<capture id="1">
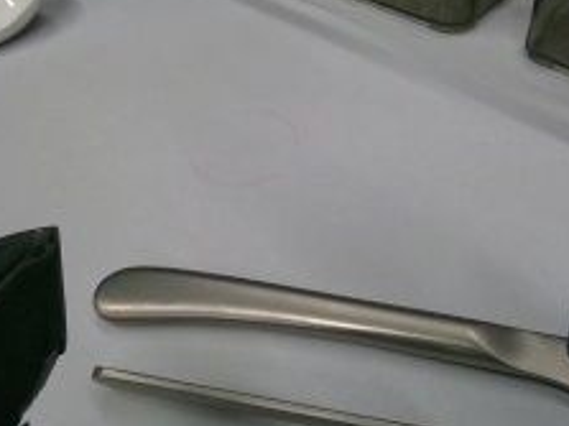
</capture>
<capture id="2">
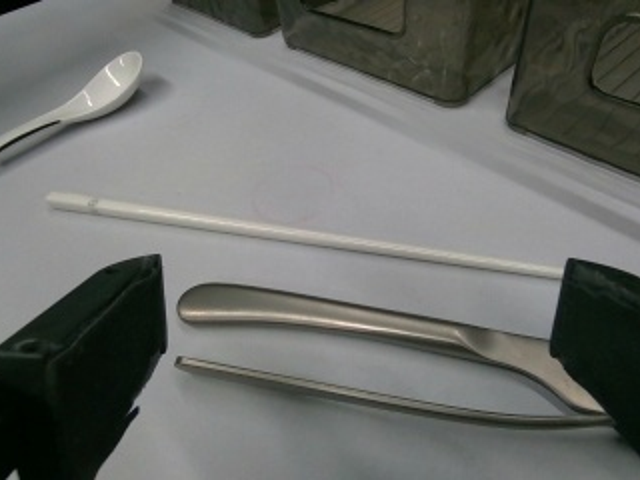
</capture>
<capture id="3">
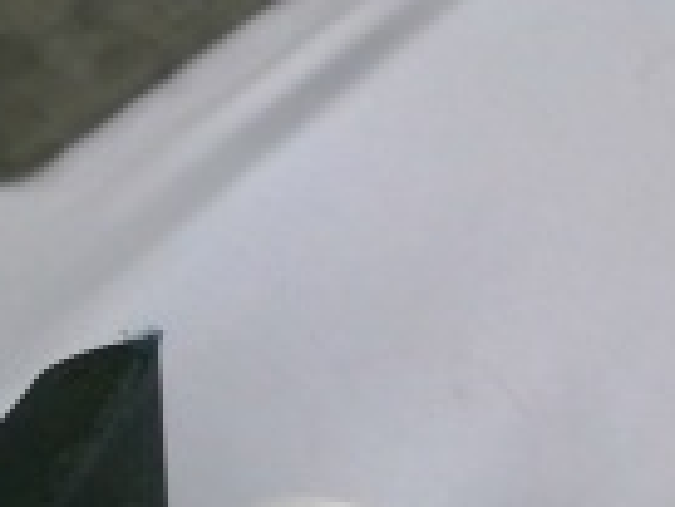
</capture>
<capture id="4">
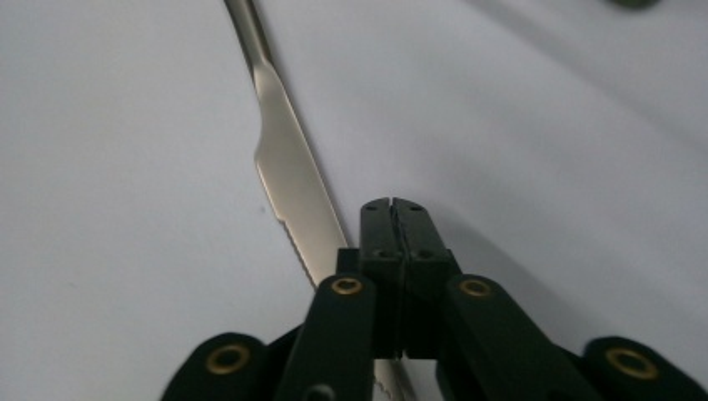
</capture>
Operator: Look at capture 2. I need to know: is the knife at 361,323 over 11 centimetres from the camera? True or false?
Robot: True.
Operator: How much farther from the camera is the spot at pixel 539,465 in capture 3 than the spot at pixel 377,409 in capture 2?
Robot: 4 centimetres.
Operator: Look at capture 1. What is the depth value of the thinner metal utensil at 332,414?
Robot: 13 centimetres.
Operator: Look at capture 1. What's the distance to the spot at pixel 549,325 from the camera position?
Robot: 14 centimetres.
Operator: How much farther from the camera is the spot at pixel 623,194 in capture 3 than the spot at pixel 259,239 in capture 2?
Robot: 3 centimetres.
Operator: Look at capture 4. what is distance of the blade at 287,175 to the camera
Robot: 13 centimetres.
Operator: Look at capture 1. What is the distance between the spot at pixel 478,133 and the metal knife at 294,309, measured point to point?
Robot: 9 centimetres.
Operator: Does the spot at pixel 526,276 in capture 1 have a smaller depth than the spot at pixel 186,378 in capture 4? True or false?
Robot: False.
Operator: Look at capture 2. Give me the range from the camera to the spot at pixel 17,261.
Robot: 21 centimetres.
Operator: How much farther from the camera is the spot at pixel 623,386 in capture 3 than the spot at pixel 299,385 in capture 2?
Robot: 5 centimetres.
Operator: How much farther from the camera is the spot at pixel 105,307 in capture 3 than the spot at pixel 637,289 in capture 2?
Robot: 12 centimetres.
